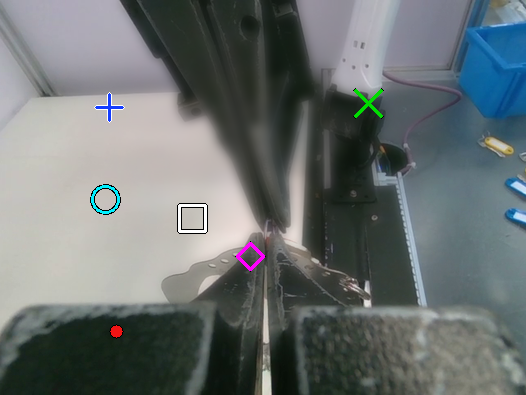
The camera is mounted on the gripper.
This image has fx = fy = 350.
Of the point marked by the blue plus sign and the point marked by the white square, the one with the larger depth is the point marked by the blue plus sign.
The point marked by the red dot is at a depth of three centimetres.
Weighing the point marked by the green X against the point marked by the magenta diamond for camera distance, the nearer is the point marked by the magenta diamond.
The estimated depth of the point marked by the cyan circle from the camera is sixty-four centimetres.
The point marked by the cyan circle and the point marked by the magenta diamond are sixty centimetres apart.
